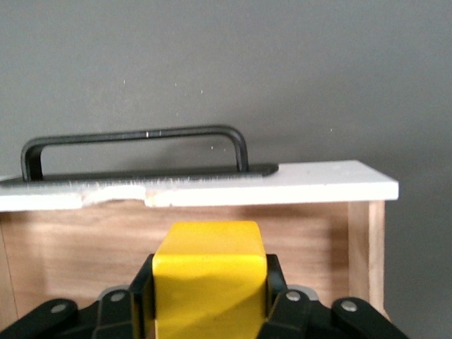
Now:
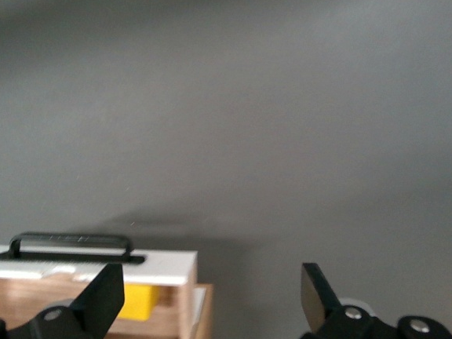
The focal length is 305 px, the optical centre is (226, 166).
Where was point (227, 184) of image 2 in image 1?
[367, 66]
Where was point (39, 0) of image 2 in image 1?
out of view
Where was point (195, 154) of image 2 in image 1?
[310, 18]
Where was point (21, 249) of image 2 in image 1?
[43, 171]
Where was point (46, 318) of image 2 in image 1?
on the gripper
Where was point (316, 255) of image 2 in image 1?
out of view
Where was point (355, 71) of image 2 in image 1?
out of view
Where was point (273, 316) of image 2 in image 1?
[443, 280]
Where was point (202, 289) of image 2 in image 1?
hidden
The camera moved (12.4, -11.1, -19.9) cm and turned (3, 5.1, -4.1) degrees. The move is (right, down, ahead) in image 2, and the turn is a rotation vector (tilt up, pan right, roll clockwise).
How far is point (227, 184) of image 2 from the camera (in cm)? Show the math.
Same point in image 1: (367, 66)
Lens distortion: small
Corrected for the turn = (367, 66) rotated by (-3, -5.1, 4.1) degrees = (339, 95)
Parallax in x = 339 − 227 = 112 px
Pixels from centre = 339 − 226 = 113 px
Depth = (focal length × move right − pixels from centre × move ahead) ÷ parallax = (305 × 12.4 − 113 × (-19.9)) ÷ 112 = (3782 − (-2248.7)) ÷ 112 = 6030.7 ÷ 112 = 53.8 cm
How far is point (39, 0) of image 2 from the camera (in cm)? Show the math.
Same point in image 1: out of view, so can't triangulate
Estimated depth ≈ 49.9 cm
